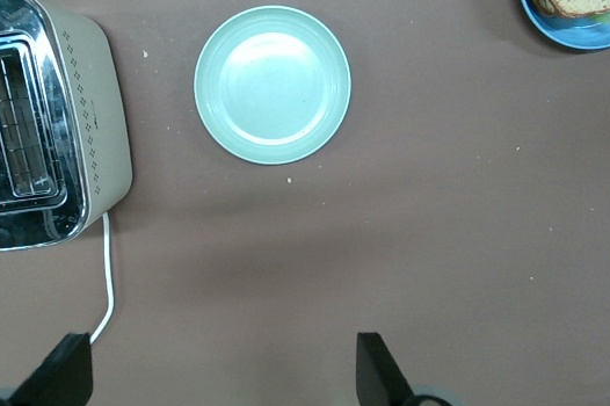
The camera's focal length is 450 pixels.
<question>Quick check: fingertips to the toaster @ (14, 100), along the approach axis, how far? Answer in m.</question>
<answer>The toaster @ (14, 100) is 0.29 m ahead.</answer>
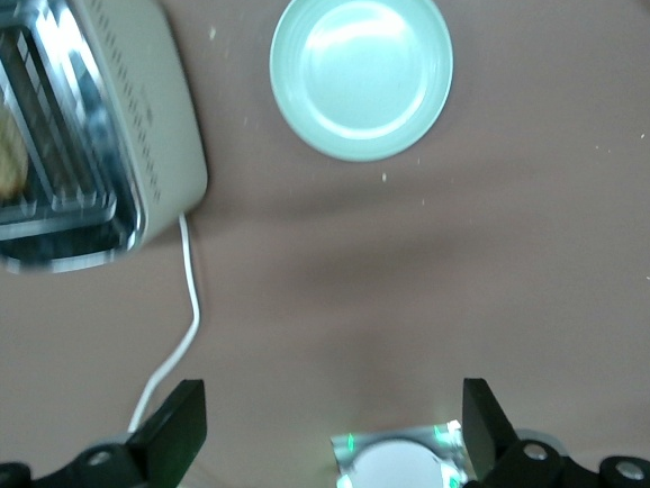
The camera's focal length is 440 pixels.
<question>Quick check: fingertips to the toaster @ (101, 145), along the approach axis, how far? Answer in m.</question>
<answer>The toaster @ (101, 145) is 0.19 m ahead.</answer>
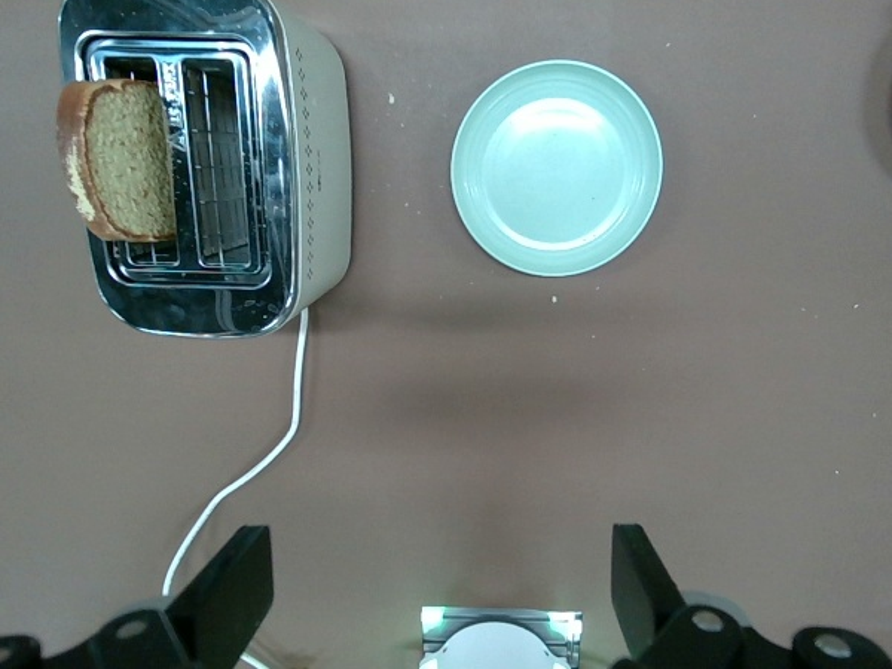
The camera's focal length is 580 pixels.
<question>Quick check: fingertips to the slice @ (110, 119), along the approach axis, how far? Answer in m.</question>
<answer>The slice @ (110, 119) is 0.21 m ahead.</answer>
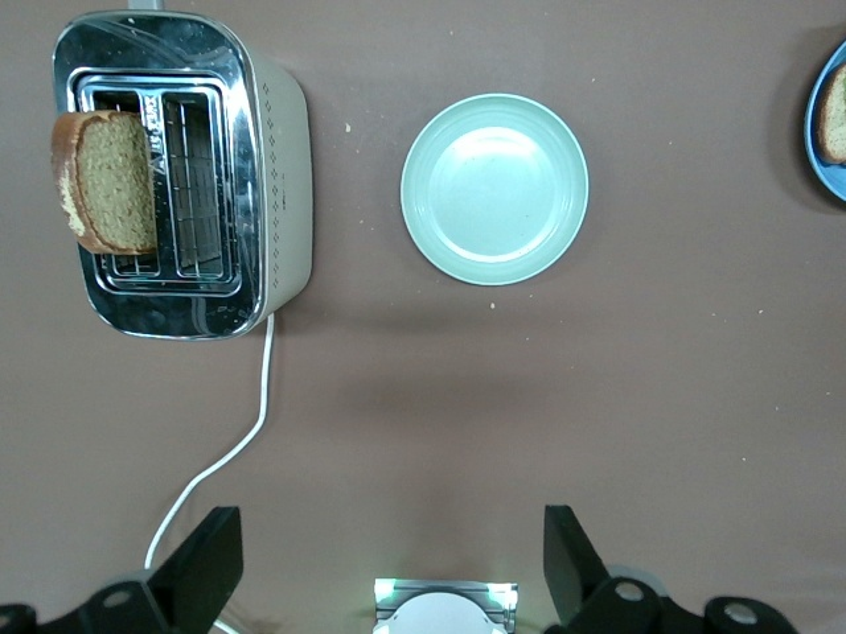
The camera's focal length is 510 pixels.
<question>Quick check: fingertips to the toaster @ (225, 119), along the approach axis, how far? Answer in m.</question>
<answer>The toaster @ (225, 119) is 0.23 m ahead.</answer>
